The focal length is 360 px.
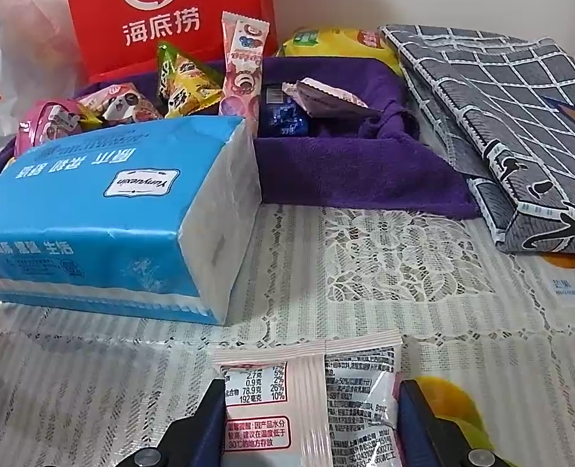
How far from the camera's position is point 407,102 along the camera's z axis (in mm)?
293

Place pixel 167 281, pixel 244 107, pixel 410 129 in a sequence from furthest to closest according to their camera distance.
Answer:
pixel 244 107 → pixel 410 129 → pixel 167 281

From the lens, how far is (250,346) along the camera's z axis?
13.4cm

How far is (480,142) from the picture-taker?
0.572 feet

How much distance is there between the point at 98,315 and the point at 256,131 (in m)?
0.154

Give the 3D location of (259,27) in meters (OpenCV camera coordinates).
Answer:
(-0.024, -0.161, 0.245)

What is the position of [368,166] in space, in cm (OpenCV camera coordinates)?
(4.1, -3.5, 18.1)

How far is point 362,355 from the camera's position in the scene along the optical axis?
108mm

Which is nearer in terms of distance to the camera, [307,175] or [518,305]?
[518,305]

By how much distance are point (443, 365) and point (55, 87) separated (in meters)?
0.496

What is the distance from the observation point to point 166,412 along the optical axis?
0.114 m

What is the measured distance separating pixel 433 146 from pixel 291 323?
0.186m

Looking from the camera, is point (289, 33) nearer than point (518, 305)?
No

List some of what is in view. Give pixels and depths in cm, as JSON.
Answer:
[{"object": "folded grey checked cloth", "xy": [558, 133], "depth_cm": 23.3}, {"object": "white snack packet", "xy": [310, 443], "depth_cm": 8.7}]

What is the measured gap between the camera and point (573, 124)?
9.82 inches

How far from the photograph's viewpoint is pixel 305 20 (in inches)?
16.72

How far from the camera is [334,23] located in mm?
425

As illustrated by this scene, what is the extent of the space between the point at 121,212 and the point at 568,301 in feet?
0.649
